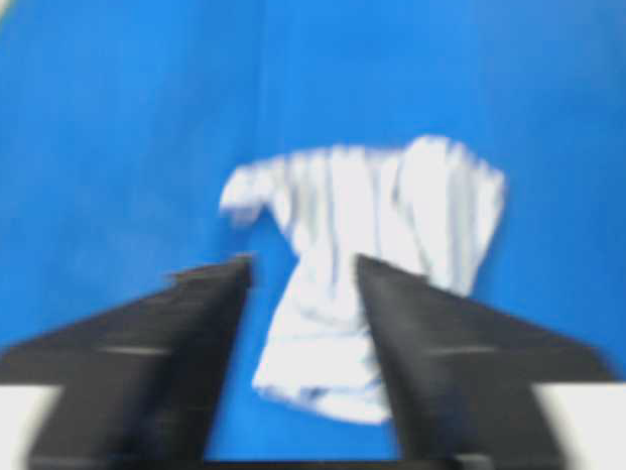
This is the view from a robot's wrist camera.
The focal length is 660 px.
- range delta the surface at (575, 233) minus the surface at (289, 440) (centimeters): 6.5
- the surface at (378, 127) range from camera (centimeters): 46.4
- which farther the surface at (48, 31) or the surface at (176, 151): surface at (48, 31)
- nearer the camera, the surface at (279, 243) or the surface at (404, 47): surface at (279, 243)
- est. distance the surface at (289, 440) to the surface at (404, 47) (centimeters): 31.2
